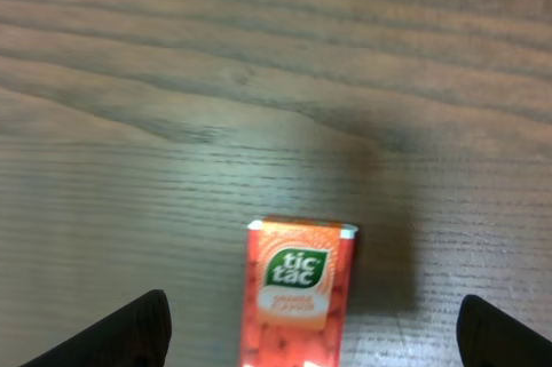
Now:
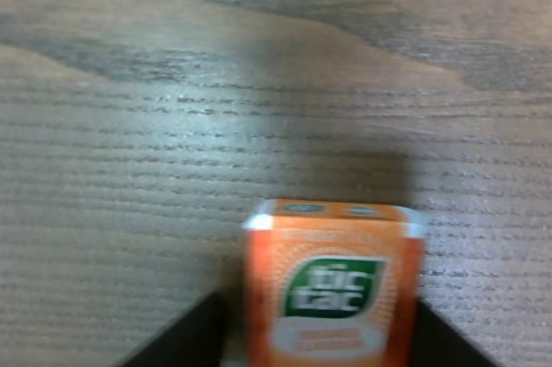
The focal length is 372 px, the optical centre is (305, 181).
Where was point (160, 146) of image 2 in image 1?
[197, 182]
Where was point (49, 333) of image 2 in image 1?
[115, 301]
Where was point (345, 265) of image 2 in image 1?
[303, 253]
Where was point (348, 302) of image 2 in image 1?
[304, 277]
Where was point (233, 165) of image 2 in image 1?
[240, 194]
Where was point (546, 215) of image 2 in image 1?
[440, 232]
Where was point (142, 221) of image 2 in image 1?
[182, 227]
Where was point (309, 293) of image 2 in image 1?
[281, 270]
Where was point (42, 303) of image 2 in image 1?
[114, 280]
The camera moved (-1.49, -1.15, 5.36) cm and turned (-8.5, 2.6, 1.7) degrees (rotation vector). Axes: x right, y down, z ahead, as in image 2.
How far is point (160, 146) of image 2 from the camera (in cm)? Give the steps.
In image 1: (197, 182)
Lens distortion: small
With the camera's turn undone = (197, 182) rotated by (8.5, -2.6, -1.7) degrees = (176, 130)
Parallax in x = 176 - 160 = 16 px
Pixels from centre = 176 - 305 = -129 px
Depth = (focal length * move right - pixels from centre * move ahead) / parallax = (372 * (-1.49) - (-129) * 5.36) / 16 = (-554.28 - (-691.44)) / 16 = 137.16 / 16 = 8.6 cm
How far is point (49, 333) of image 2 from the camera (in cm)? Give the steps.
In image 1: (115, 301)
Lens distortion: small
With the camera's turn undone = (115, 301) rotated by (8.5, -2.6, -1.7) degrees = (104, 250)
Parallax in y = 250 - 333 = -83 px
Pixels from centre = 250 - 181 = 69 px
Depth = (focal length * move down - pixels from centre * move ahead) / parallax = (372 * (-1.15) - 69 * 5.36) / (-83) = (-427.8 - 369.84) / (-83) = -797.64 / (-83) = 9.6 cm
